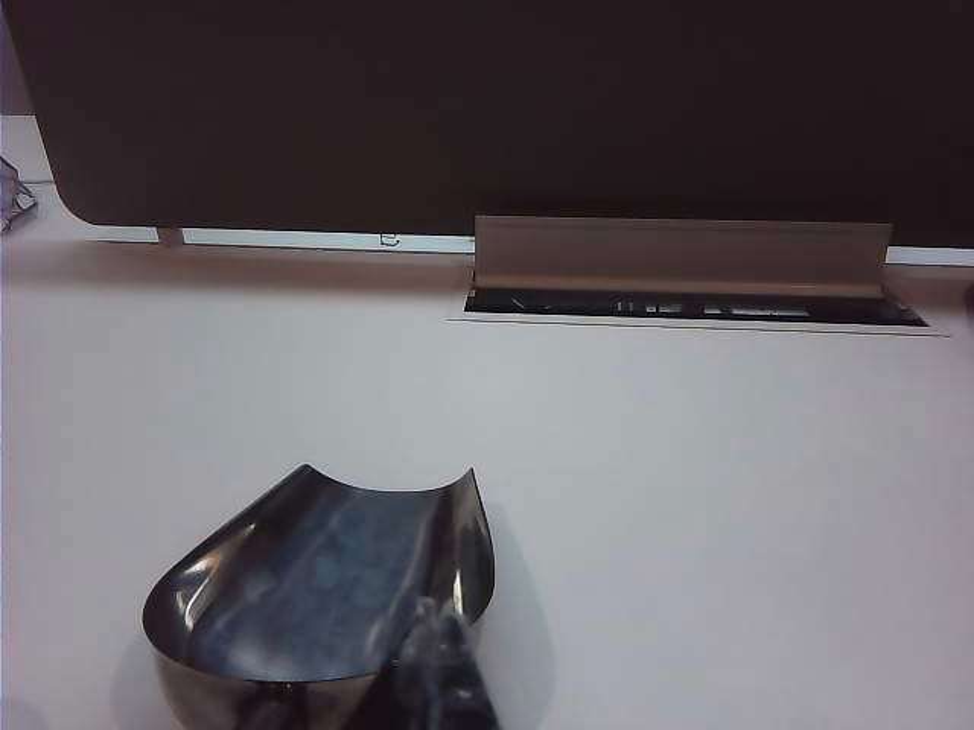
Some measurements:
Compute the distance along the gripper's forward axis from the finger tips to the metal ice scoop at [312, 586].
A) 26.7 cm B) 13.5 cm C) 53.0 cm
B
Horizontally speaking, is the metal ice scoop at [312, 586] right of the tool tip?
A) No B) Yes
A
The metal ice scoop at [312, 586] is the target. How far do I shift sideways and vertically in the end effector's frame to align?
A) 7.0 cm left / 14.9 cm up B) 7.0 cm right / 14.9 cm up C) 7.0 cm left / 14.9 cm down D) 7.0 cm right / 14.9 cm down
C
